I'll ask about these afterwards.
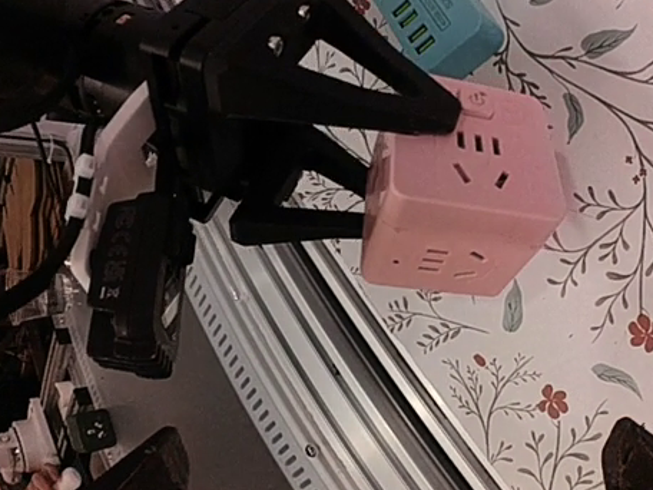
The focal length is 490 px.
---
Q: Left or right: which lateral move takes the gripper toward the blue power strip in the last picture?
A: Right
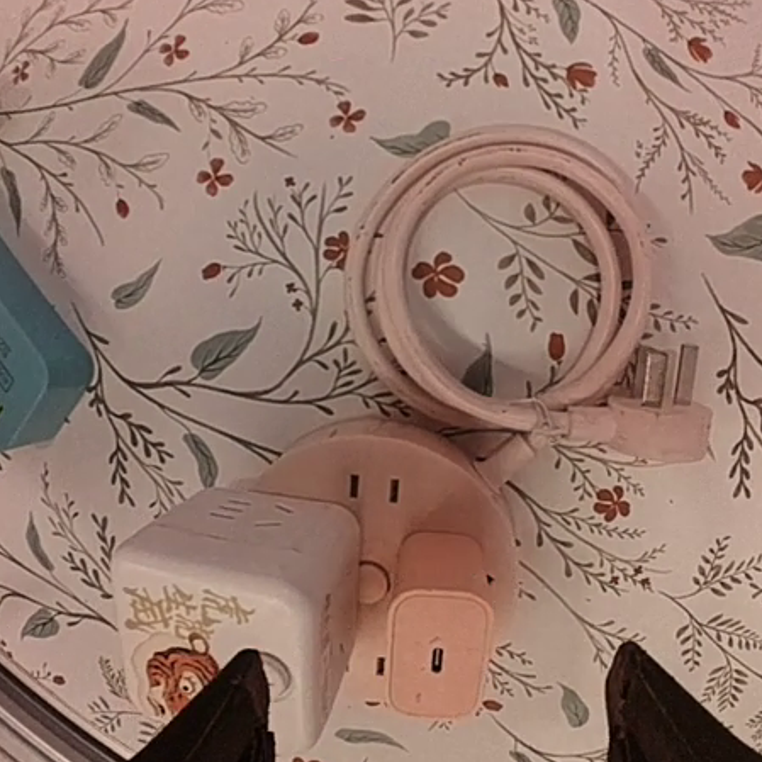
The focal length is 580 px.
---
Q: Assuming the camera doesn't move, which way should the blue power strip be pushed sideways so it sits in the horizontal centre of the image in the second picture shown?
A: Right
